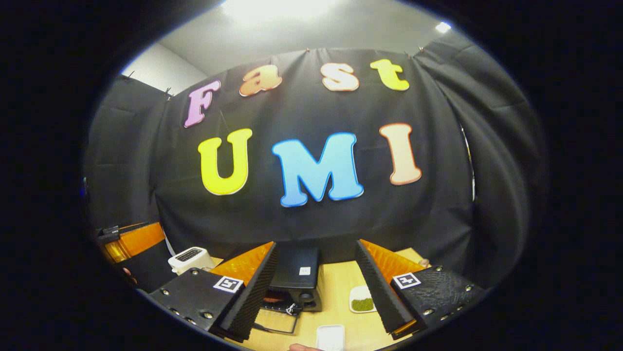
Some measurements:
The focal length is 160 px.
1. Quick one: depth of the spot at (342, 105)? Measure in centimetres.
57.9 centimetres.
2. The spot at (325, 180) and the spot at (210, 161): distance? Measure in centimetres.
53.1 centimetres.
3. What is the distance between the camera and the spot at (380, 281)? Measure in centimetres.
6.7 centimetres.
